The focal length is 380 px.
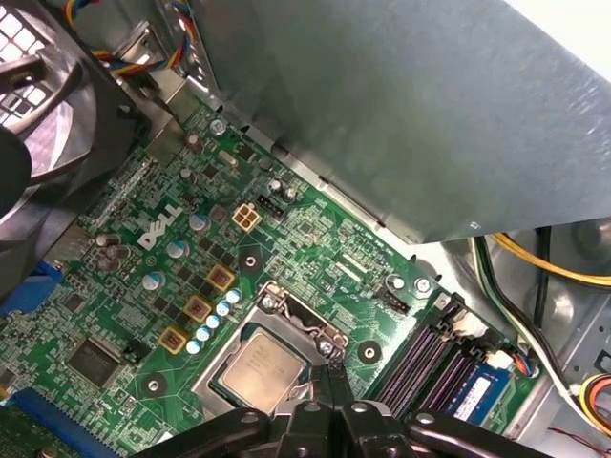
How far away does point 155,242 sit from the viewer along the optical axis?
0.187 meters

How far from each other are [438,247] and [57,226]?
17.8 cm

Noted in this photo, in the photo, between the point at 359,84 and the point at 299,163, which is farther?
the point at 299,163

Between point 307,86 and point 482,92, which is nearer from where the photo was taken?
point 482,92

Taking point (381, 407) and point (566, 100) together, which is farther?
point (381, 407)

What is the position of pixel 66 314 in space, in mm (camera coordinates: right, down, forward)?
(-116, 39, 181)

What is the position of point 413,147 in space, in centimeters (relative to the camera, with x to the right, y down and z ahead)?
(3.2, -2.6, 11.3)

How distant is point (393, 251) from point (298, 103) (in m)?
0.093

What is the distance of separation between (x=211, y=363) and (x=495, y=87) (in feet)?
0.535

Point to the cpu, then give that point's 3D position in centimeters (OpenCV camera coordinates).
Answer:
[260,369], at (-2.2, 6.5, 18.0)

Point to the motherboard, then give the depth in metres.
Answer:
(125, 315), 0.183 metres

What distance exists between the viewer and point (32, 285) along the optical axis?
0.165 m

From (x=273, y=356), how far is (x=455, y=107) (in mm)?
139

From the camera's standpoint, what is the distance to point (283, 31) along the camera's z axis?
105 millimetres

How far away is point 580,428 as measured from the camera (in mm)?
205

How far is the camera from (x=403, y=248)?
20.6 centimetres

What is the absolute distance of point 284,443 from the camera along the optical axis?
87 mm

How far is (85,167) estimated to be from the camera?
0.131m

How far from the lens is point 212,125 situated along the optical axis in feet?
0.633
